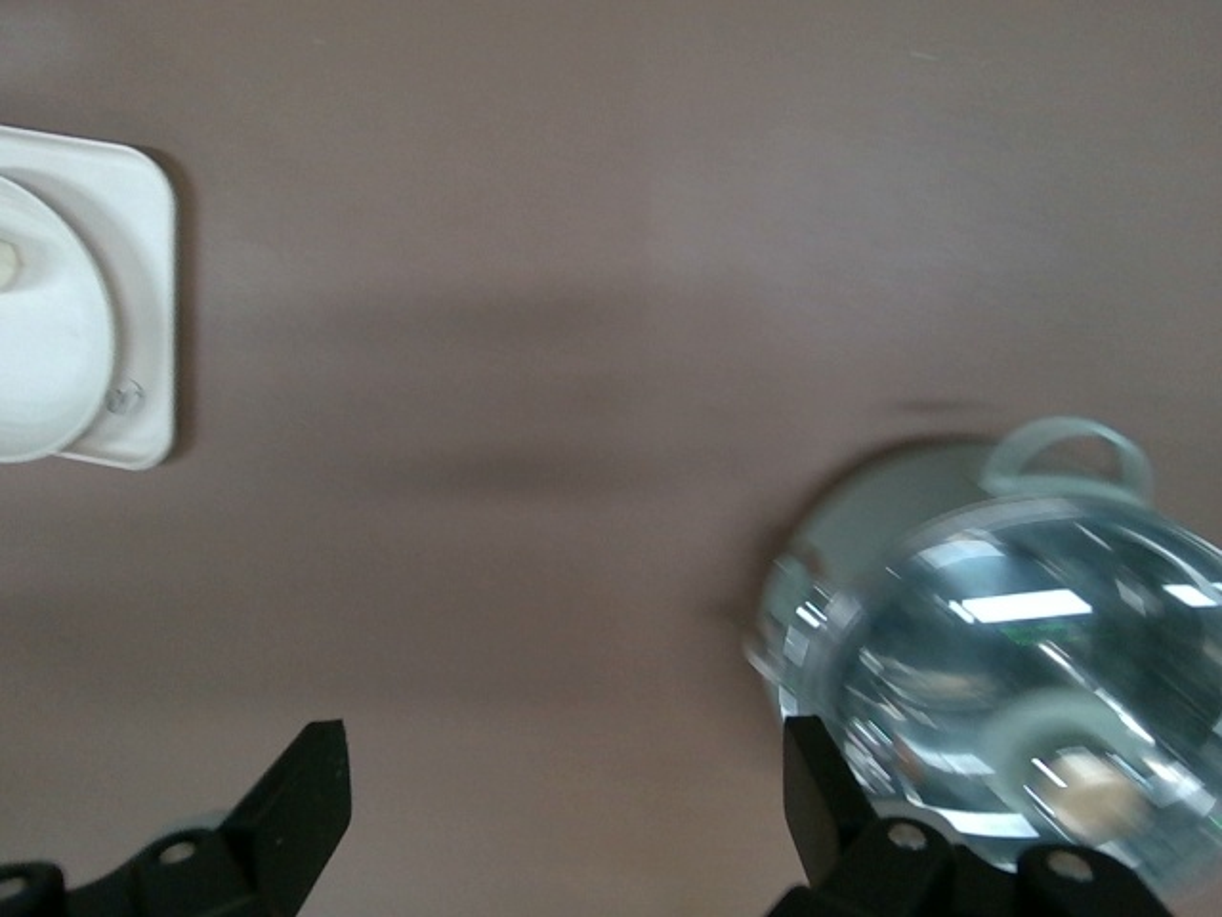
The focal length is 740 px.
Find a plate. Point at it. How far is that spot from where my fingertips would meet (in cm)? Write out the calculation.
Where the fingertips would meet: pixel (567, 730), depth ≈ 16.4 cm
Plate: pixel (58, 316), depth ≈ 51.0 cm
Ahead = object depth - fingertip depth = 51.0 - 16.4 = 34.6 cm
Right of the fingertips ≈ -37.8 cm
Down from the fingertips ≈ -16.1 cm
Distance = √(ahead² + right² + down²) = √(34.6² + (-37.8)² + (-16.1)²) = 53.7 cm
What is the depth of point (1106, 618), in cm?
40.6
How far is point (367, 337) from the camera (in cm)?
49.5
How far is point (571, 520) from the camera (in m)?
0.514
